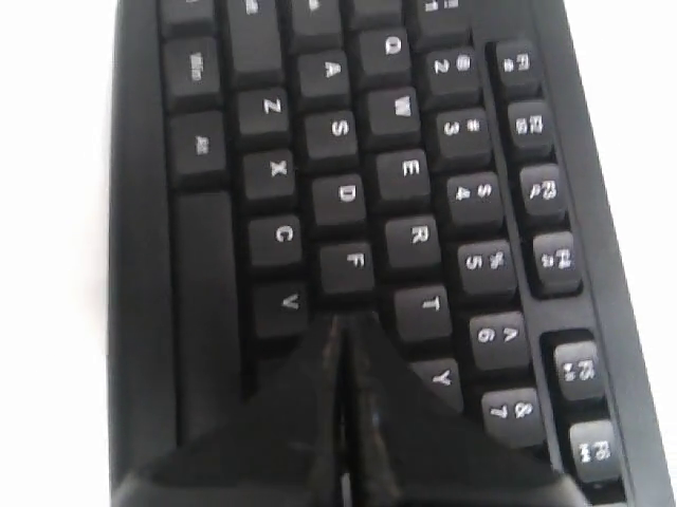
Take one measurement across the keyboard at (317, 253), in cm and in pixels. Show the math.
Actual size ≈ 14.5 cm
Endpoints: (111, 253), (618, 253)
Size in the image = 618 - 111 = 507 px
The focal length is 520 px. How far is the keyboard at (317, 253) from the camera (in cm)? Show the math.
Distance = focal length * actual size / size in the image = 520 * 14.5 / 507 = 14.9 cm
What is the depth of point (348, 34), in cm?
16.3
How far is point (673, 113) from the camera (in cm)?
17.7
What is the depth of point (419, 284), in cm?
14.6
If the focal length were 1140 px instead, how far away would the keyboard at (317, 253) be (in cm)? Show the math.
Distance = focal length * actual size / size in the image = 1140 * 14.5 / 507 = 32.6 cm
